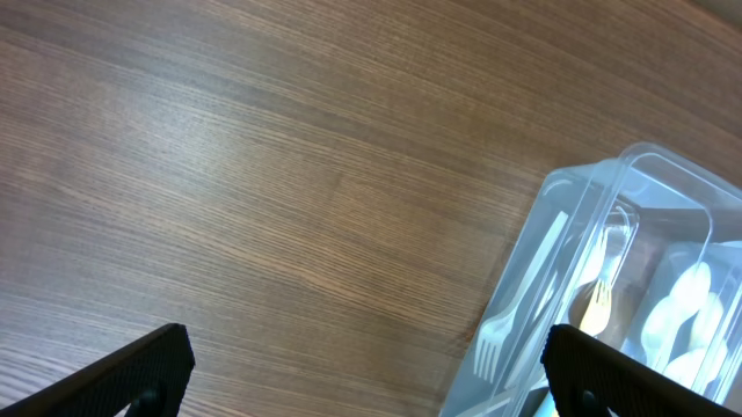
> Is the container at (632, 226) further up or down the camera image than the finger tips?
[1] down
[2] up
[2] up
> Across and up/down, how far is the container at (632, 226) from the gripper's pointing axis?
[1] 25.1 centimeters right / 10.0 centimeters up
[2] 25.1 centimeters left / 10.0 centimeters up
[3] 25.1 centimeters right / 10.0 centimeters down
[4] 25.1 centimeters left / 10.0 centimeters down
[3] 25.1 centimeters right / 10.0 centimeters down
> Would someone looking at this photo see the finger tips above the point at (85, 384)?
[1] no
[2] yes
[2] yes
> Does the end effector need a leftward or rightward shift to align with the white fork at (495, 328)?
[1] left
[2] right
[2] right
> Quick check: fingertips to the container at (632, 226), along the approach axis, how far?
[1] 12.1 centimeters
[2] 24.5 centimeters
[2] 24.5 centimeters
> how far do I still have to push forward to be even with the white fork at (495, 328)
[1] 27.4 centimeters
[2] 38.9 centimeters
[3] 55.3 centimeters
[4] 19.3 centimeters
[4] 19.3 centimeters
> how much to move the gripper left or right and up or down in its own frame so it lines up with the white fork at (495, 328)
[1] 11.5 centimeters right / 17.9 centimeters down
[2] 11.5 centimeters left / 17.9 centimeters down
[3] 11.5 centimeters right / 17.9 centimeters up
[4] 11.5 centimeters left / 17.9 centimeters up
[1] 11.5 centimeters right / 17.9 centimeters down
